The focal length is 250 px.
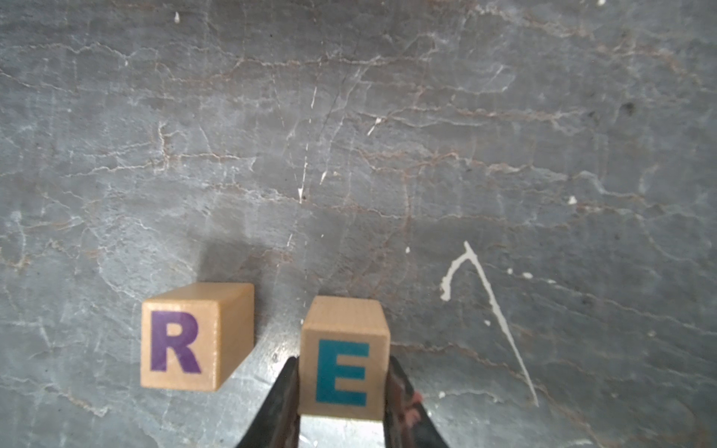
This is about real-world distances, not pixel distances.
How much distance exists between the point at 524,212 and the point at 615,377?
0.073 metres

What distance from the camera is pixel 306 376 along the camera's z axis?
0.269 ft

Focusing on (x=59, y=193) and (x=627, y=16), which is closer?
(x=627, y=16)

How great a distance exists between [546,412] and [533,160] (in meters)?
0.100

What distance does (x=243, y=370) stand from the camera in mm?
117

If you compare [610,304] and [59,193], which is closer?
[610,304]

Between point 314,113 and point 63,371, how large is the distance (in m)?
0.171

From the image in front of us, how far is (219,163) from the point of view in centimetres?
11.8

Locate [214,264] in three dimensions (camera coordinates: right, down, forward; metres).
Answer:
(-0.061, 0.018, 0.118)

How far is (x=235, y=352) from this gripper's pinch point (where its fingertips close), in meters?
0.044

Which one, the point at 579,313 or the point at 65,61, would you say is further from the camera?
the point at 65,61

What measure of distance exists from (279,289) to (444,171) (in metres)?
0.089

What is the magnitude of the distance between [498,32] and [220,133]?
13.1 centimetres

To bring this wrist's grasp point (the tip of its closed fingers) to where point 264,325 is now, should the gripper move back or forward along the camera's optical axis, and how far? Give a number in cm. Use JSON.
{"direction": "forward", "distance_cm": 2.1}

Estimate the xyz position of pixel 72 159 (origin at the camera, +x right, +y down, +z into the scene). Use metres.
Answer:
(-0.136, -0.030, 0.125)

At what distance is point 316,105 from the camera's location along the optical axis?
115 mm

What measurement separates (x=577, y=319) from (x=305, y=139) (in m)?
0.138

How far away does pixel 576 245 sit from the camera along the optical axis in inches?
4.15

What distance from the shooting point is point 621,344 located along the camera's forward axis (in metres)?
0.104

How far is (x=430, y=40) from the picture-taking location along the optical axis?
0.111m

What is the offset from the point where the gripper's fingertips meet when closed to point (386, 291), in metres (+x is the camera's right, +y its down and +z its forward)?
(0.018, -0.023, 0.016)

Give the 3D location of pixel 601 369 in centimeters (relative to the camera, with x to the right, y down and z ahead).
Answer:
(10.7, 5.6, 10.4)

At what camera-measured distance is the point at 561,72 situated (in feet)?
0.349

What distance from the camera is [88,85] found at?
0.408ft

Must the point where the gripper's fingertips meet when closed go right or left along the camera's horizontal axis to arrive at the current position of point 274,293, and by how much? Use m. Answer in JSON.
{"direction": "left", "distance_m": 0.033}
